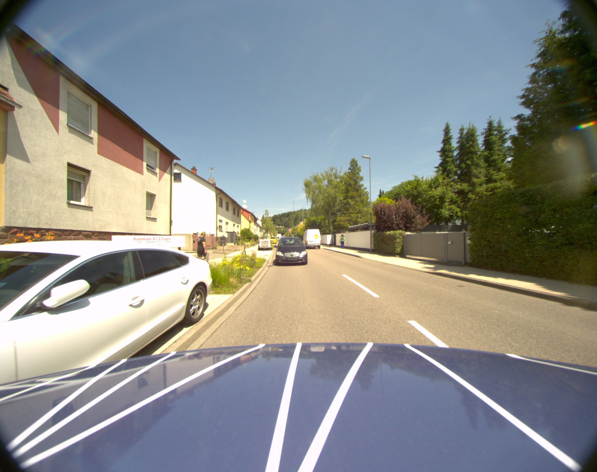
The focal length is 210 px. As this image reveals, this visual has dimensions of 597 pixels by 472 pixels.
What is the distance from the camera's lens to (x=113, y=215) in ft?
31.1

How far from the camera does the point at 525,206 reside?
6465 millimetres

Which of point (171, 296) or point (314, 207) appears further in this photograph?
point (314, 207)

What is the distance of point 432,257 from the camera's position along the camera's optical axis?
38.0 ft

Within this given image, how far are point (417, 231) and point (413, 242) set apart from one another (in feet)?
8.52

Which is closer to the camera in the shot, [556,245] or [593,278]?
[593,278]

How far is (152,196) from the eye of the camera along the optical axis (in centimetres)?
1255

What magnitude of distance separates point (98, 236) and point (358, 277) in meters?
10.9

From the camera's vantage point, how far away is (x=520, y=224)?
660 centimetres

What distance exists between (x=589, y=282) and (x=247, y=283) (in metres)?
9.20

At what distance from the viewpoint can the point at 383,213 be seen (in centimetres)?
1606

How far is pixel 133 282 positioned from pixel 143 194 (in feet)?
38.3

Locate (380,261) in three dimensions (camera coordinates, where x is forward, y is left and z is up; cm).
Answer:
(1321, -511, -149)

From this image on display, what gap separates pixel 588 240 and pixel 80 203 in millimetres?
16108

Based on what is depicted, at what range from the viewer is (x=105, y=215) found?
9025 mm

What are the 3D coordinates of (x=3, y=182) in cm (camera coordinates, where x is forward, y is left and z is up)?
(572, 808, 151)

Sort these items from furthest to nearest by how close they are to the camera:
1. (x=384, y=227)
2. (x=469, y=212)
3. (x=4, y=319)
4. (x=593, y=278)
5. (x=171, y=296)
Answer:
(x=384, y=227) > (x=469, y=212) > (x=593, y=278) > (x=171, y=296) > (x=4, y=319)

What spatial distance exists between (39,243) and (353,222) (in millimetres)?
27943

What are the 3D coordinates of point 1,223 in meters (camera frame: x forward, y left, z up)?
(5.70, 8.10, 0.41)

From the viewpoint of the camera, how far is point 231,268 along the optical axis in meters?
8.01

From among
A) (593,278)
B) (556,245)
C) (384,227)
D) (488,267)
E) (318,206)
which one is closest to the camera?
(593,278)

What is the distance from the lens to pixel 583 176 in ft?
20.5
